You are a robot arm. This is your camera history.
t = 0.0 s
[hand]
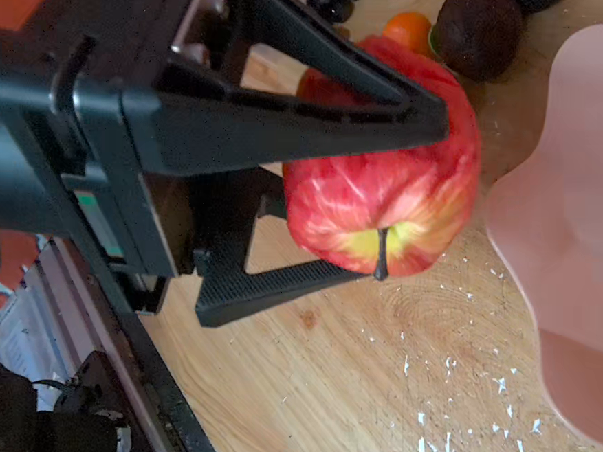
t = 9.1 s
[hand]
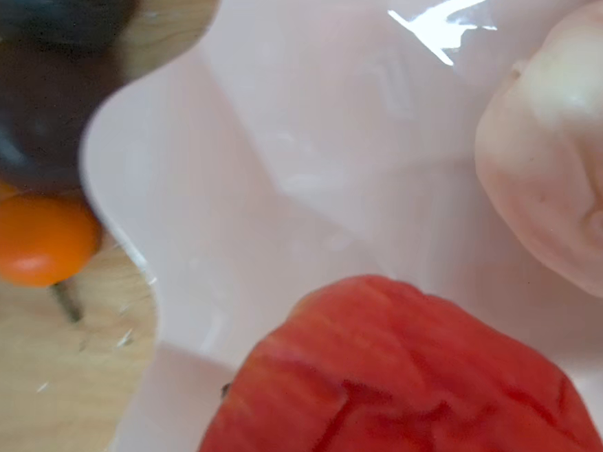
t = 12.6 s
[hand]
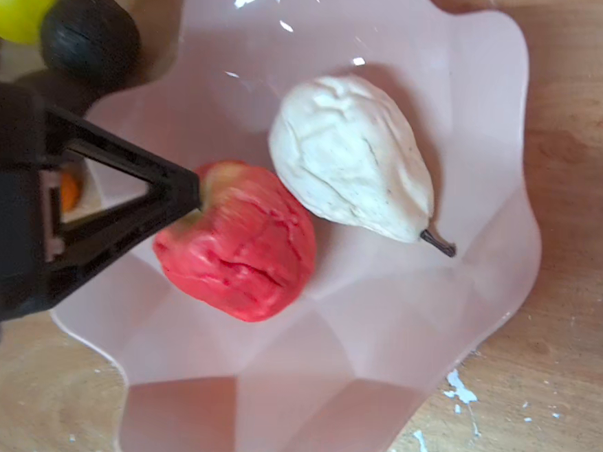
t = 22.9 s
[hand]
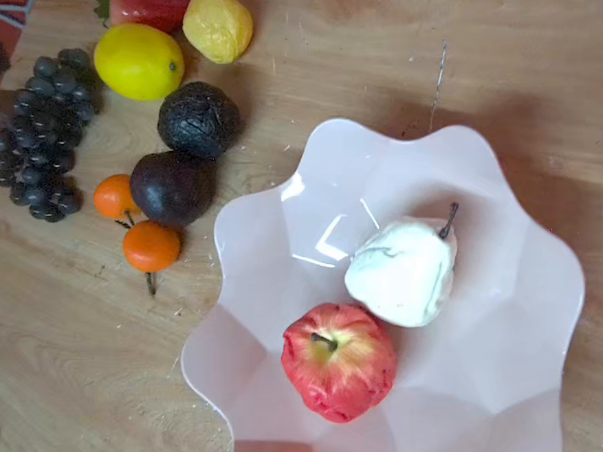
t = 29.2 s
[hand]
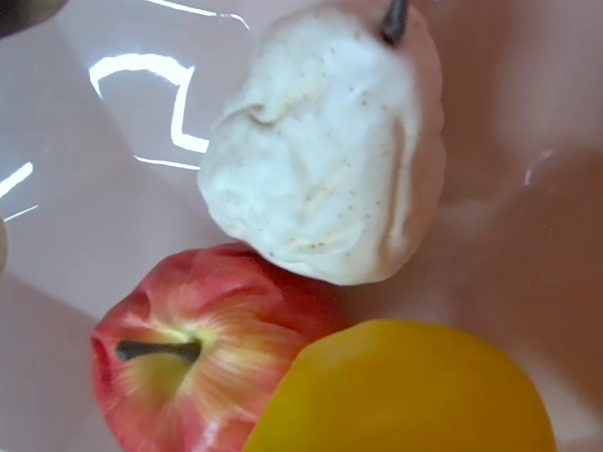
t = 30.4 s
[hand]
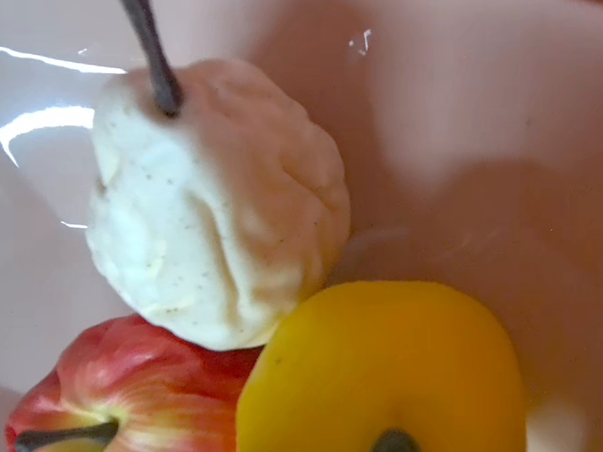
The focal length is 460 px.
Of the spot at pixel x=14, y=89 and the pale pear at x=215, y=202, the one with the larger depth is the spot at pixel x=14, y=89.
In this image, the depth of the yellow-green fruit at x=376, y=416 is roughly 0.068 meters.
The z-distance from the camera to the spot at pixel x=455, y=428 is 0.065 meters.
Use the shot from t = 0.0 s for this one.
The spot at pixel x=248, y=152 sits 0.116 meters from the camera.
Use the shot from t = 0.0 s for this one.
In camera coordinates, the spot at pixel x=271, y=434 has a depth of 0.337 meters.
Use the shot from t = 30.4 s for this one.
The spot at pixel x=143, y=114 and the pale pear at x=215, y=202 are 0.018 meters apart.
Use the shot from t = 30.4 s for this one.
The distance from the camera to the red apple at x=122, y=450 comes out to 0.117 meters.
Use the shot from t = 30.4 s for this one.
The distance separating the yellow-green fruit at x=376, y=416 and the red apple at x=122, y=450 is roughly 0.074 meters.
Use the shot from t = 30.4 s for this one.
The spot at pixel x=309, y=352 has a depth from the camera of 0.082 meters.
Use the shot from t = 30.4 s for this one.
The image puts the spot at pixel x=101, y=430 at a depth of 0.122 meters.
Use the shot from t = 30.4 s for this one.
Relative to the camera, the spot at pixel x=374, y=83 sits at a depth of 0.124 meters.
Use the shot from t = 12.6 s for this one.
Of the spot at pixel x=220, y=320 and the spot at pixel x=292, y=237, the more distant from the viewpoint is the spot at pixel x=220, y=320.
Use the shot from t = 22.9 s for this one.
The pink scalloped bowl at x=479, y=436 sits 0.257 meters from the camera.
